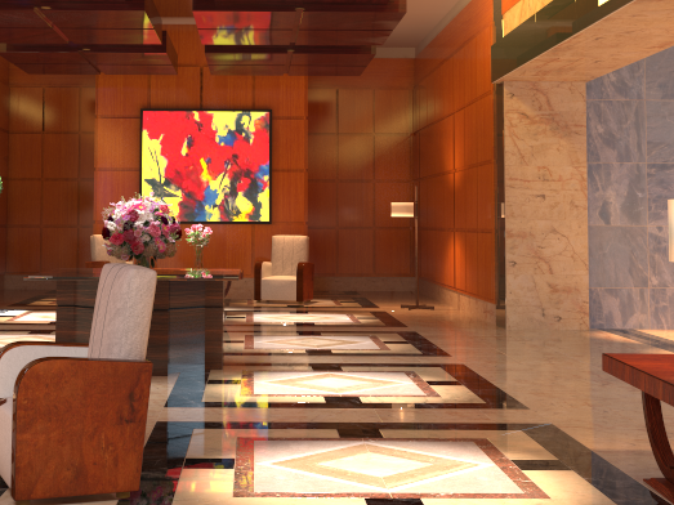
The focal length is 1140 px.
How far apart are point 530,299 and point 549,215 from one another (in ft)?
3.09

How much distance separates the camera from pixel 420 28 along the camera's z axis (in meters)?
17.7

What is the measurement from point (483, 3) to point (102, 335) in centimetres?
968

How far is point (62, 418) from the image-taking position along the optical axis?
15.3 ft

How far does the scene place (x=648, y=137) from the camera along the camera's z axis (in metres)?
13.0

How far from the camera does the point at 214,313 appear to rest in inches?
356

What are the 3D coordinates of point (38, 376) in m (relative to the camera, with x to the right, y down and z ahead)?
(-1.21, 0.50, 4.62)

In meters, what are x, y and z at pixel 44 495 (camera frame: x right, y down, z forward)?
(-1.18, 0.98, 4.65)

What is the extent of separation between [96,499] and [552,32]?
271 inches

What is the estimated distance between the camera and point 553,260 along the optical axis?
42.0 ft

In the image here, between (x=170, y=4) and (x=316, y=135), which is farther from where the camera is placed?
(x=316, y=135)

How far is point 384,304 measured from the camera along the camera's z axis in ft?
53.9

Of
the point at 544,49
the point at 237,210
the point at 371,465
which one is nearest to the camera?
the point at 371,465

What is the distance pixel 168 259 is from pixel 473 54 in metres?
5.79

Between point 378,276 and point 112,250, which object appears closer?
point 112,250

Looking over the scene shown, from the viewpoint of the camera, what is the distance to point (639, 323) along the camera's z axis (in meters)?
13.0

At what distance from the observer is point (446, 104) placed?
16183 millimetres

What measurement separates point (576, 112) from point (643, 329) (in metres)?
2.50

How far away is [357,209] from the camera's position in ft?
64.1

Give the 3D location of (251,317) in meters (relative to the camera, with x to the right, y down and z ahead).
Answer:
(-1.04, 0.79, 13.99)

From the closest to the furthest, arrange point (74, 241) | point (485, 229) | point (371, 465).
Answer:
point (371, 465), point (485, 229), point (74, 241)

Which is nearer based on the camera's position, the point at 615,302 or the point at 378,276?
the point at 615,302

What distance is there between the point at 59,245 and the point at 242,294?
3858mm
